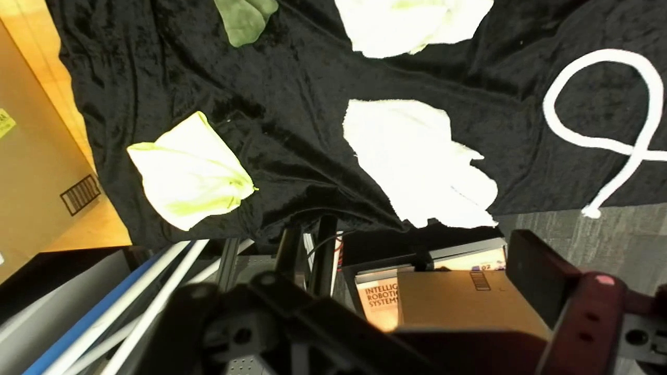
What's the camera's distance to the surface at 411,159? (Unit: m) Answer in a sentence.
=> The estimated depth of the surface at 411,159 from the camera is 0.56 meters.
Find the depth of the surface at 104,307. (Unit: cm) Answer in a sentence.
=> From where the picture was taken, the surface at 104,307 is about 121 centimeters away.
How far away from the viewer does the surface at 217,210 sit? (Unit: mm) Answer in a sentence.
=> The surface at 217,210 has a depth from the camera of 557 millimeters.
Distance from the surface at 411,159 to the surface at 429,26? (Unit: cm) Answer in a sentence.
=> Measured in 3D, the distance from the surface at 429,26 to the surface at 411,159 is 19 centimeters.
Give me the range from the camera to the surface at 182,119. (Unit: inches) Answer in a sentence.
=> Seen from the camera, the surface at 182,119 lies at a depth of 23 inches.
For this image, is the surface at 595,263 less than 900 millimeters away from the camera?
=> No
